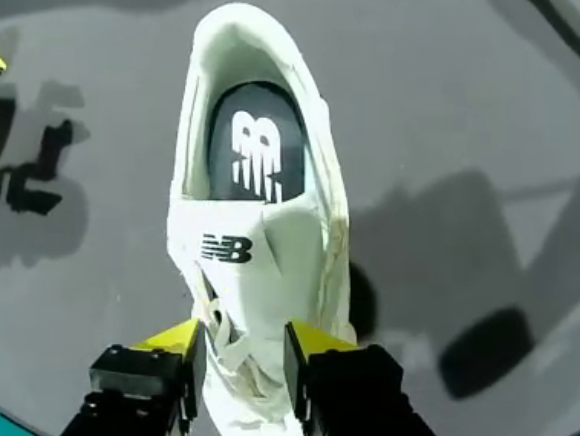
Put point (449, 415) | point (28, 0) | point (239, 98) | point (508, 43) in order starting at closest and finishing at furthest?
point (239, 98)
point (449, 415)
point (508, 43)
point (28, 0)

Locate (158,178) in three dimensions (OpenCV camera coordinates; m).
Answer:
(-0.103, -0.031, 0.240)

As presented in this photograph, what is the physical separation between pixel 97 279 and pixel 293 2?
30.1cm

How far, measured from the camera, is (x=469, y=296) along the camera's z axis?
0.228m

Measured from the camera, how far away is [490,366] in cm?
22.2

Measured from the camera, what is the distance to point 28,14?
26.0 cm

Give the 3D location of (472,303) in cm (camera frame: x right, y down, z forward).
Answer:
(14.9, 7.0, 22.7)

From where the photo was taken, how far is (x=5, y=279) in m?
0.236

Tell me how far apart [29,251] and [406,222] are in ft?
1.105

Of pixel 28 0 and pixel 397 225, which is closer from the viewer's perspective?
pixel 397 225

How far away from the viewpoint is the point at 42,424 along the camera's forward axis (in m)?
0.223

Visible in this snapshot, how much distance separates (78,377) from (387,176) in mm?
322

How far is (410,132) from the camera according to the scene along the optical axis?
0.780 ft

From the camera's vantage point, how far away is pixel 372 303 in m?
0.230

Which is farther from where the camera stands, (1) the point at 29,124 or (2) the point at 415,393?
(1) the point at 29,124

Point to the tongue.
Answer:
[242, 253]

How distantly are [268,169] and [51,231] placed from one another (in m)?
0.213

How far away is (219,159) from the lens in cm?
19.7
